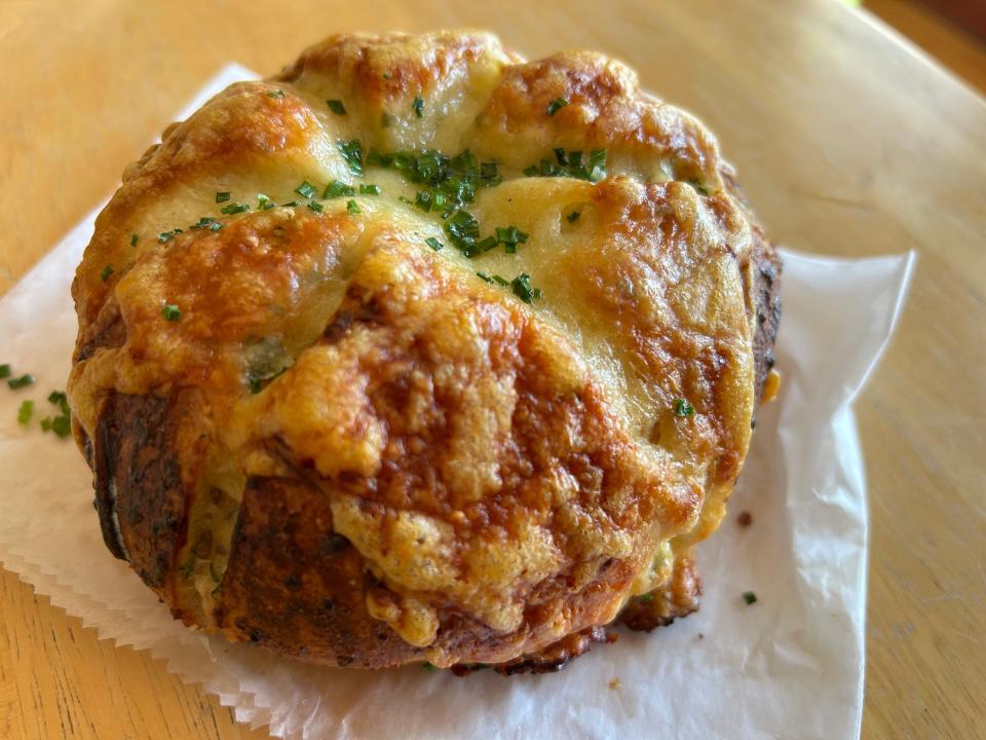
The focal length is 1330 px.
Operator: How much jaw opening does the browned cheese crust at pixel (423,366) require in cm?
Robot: 11.5 centimetres
